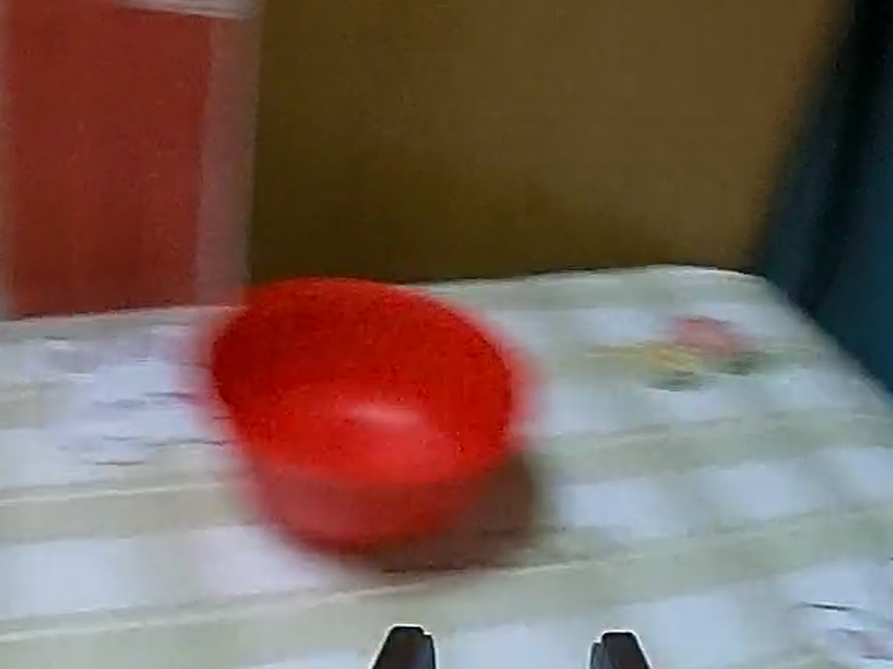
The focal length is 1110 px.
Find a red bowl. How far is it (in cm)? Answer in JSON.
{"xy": [371, 401], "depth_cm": 43.7}
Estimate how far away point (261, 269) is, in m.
0.546
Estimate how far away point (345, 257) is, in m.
0.567
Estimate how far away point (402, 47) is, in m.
0.507
